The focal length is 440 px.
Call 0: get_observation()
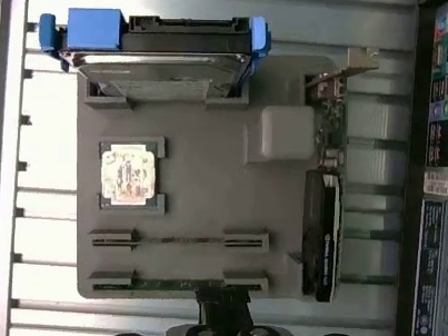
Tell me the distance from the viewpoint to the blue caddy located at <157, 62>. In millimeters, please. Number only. 224
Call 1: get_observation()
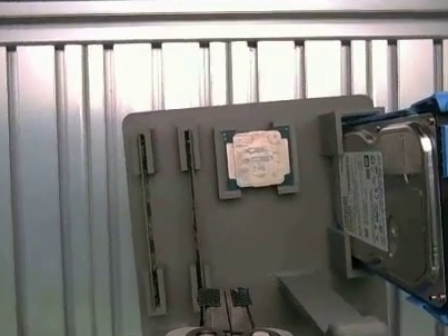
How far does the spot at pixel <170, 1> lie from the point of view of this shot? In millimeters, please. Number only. 357
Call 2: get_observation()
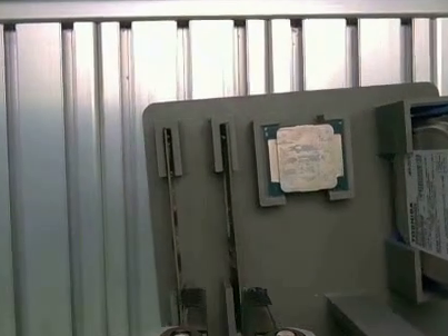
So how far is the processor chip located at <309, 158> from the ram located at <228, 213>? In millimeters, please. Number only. 64
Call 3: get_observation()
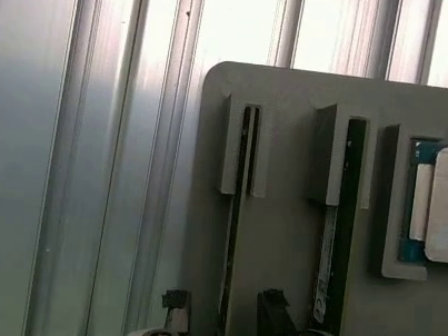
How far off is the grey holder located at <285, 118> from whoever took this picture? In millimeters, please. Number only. 171
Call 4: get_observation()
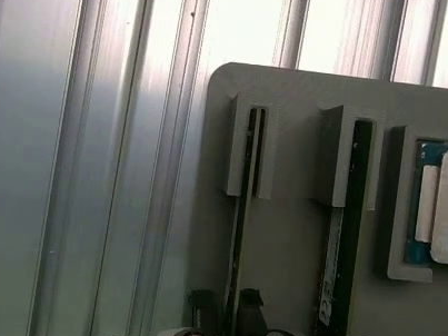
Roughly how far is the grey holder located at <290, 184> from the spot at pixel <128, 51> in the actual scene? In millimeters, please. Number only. 83
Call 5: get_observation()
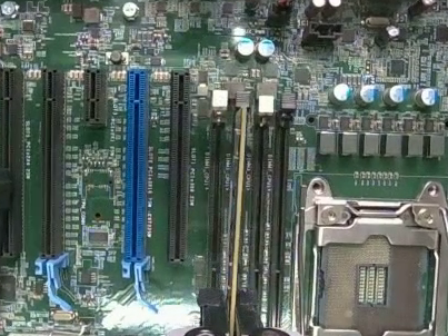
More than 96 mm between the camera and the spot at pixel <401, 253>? yes
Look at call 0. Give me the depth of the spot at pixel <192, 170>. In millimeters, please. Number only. 365
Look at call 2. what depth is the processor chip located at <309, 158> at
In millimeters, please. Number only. 289
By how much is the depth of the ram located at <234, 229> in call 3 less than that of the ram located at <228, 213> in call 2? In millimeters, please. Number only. 134
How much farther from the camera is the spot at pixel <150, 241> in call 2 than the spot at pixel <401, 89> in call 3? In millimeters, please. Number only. 126
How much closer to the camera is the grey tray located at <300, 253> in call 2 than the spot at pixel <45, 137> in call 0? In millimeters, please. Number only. 62
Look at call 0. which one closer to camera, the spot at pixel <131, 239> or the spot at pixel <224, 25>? spot at pixel <224, 25>
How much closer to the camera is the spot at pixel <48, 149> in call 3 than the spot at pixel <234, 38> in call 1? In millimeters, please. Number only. 193
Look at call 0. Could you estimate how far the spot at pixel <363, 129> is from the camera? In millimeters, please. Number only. 386
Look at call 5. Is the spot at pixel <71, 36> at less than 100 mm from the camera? no
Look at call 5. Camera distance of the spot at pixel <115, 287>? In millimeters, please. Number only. 216
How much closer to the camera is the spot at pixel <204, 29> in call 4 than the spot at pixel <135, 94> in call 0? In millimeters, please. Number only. 146
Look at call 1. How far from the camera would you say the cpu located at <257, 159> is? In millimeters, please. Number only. 345
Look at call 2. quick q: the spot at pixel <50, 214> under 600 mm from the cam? yes
